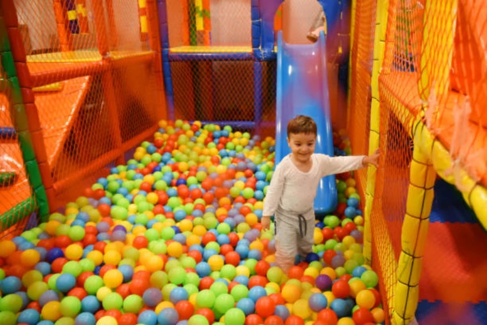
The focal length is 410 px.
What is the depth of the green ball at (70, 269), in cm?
220.7
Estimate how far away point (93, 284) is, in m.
2.135
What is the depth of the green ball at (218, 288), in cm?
210.9
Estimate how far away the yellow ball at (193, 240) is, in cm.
261.5
